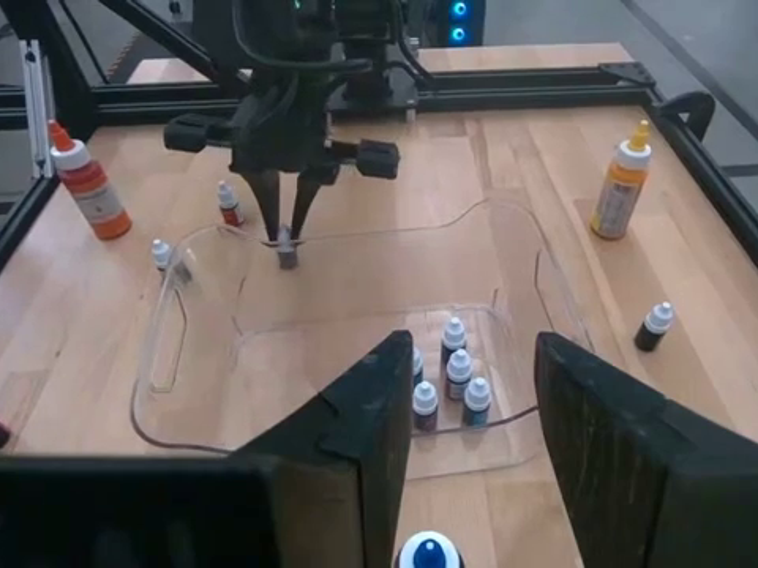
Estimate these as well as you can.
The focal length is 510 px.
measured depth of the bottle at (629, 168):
45 cm.
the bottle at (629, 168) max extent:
11 cm.
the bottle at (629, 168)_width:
3 cm.
